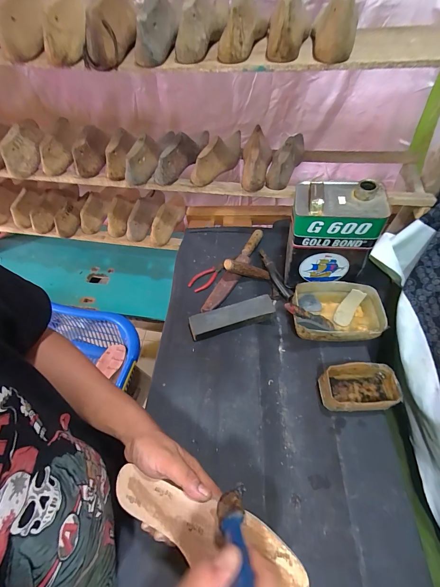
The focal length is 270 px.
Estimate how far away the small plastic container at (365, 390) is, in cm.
51.9
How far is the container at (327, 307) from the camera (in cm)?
59.9
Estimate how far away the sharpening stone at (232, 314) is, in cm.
63.3
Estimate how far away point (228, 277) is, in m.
0.699
